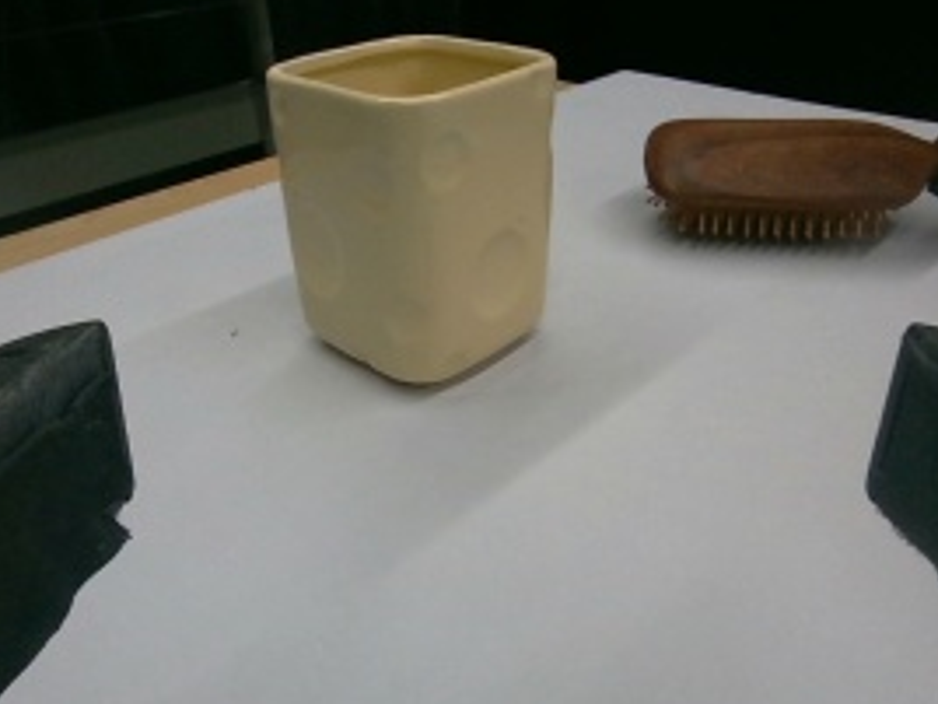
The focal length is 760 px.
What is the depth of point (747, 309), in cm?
33.6
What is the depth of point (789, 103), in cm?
59.5
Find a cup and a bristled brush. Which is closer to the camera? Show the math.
Cup: at (407, 113), depth ≈ 22.6 cm
Bristled brush: at (754, 176), depth ≈ 37.1 cm
Comparison: 22.6 < 37.1
Closer to the camera: cup
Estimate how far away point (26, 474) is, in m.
0.072
